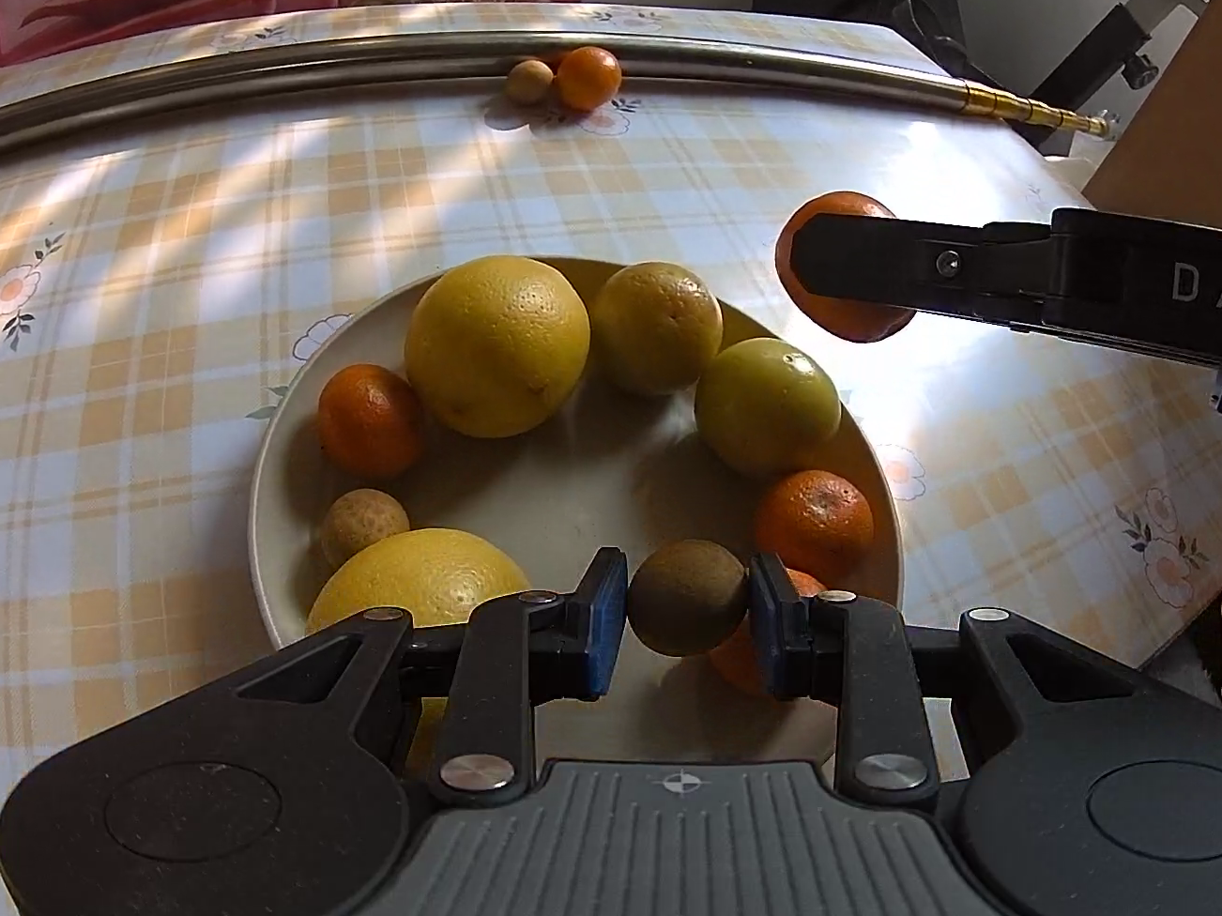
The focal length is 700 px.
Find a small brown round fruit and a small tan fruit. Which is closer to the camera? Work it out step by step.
Small brown round fruit: at (688, 601), depth: about 12.8 cm
Small tan fruit: at (530, 82), depth: about 33.8 cm
Compare the depths: 12.8 < 33.8
Closer: small brown round fruit
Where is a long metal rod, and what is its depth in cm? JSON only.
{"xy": [228, 80], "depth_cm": 28.0}
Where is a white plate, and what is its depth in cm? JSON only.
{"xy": [510, 516], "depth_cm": 20.3}
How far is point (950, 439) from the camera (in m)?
0.277
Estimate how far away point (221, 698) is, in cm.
6.5
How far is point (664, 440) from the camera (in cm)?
23.4
